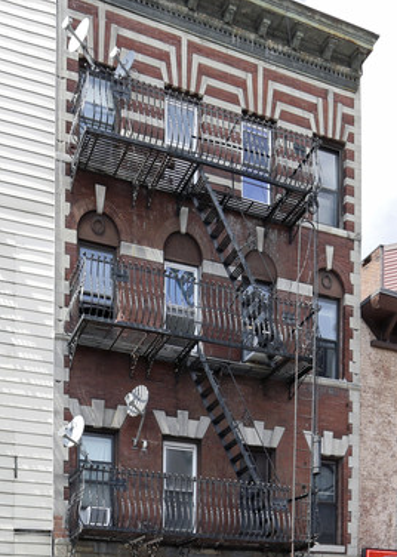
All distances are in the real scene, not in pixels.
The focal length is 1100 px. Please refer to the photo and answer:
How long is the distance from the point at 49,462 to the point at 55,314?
2677 millimetres

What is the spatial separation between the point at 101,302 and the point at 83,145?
2.90 meters

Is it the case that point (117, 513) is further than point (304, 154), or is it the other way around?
point (304, 154)

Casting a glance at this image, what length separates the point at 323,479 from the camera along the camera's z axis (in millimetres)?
22765

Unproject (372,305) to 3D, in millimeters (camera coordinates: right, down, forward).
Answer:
(3740, 590, 23678)

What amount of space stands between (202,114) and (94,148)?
124 inches

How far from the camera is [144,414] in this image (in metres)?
20.5

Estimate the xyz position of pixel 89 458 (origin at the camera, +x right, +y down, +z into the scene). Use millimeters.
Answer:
(-2000, 3304, 20124)

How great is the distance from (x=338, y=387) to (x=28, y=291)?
23.4 feet

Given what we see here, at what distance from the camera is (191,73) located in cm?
2273

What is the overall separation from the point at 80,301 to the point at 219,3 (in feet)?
24.3

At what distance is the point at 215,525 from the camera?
66.9 ft

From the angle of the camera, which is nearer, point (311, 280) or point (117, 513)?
point (117, 513)

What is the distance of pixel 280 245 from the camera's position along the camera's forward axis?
75.8ft

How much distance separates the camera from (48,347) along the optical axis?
781 inches

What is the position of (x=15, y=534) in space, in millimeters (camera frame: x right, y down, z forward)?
(-3148, 4394, 18794)

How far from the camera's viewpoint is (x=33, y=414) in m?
19.4

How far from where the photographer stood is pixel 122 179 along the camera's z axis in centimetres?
2136

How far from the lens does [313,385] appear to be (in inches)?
885

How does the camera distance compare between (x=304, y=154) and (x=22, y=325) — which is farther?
(x=304, y=154)

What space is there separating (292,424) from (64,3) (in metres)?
9.38
